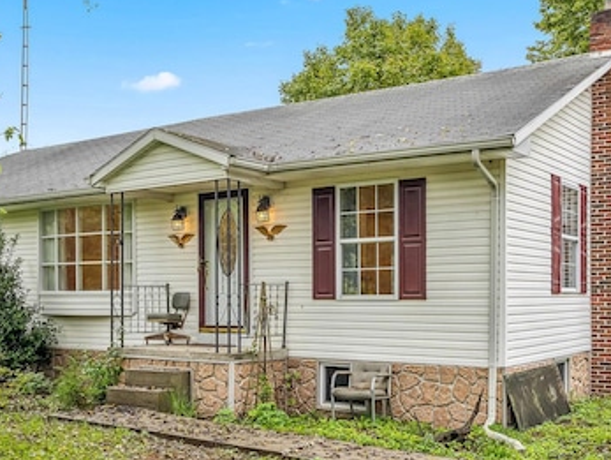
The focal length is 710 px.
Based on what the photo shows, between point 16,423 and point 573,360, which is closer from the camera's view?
point 16,423

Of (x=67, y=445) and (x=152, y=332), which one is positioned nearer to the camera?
(x=67, y=445)

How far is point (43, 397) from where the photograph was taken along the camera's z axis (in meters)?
10.5

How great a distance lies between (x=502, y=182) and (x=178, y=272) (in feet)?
16.5

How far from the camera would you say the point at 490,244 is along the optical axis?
27.9 ft

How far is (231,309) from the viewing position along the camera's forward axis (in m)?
10.4

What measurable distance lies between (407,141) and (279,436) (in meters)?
3.85

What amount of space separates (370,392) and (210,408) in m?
2.15

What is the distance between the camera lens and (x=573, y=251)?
35.6 feet

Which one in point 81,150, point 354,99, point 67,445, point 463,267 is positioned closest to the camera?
point 67,445

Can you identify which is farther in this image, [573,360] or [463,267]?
[573,360]

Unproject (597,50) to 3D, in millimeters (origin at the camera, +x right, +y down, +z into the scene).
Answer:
(4406, -2680, 11380)

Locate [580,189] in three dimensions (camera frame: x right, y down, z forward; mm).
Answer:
(4062, -570, 10923)

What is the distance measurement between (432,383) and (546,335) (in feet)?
6.39

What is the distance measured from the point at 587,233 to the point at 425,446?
5.16m

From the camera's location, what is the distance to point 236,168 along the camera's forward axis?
9.14 m

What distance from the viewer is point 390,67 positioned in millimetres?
24831

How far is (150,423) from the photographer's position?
8.47 m

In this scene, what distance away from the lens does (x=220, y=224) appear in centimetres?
1054

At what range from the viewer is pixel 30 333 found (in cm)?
1172

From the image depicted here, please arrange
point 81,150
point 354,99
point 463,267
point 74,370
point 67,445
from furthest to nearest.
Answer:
point 81,150, point 354,99, point 74,370, point 463,267, point 67,445

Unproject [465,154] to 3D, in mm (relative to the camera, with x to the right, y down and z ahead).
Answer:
(1809, -839, 8325)

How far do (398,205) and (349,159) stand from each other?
892 millimetres
